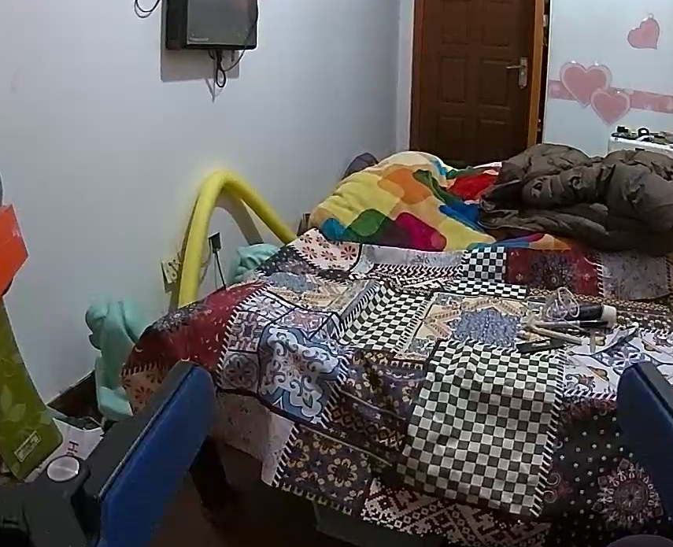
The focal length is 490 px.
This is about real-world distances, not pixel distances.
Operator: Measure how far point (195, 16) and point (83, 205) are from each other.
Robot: 0.67m
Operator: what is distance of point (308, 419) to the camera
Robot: 0.66m
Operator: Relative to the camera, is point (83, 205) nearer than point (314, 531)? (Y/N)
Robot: N
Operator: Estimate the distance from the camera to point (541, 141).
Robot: 2.41m
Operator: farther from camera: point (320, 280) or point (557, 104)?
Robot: point (557, 104)
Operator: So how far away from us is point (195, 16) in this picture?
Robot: 1.31m
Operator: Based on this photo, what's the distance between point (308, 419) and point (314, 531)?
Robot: 0.44m
